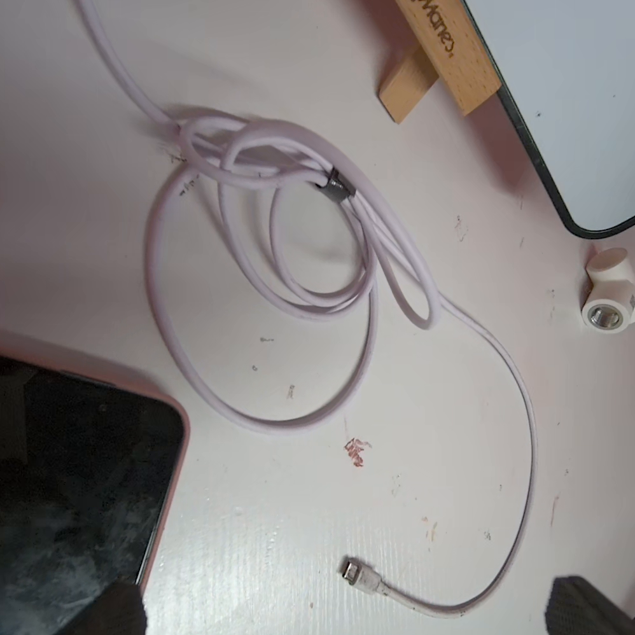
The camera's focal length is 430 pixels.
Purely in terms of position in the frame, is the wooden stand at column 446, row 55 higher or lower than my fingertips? higher
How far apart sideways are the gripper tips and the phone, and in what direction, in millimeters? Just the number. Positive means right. -95
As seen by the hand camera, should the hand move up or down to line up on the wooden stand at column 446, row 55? up
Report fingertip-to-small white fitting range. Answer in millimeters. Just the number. 384
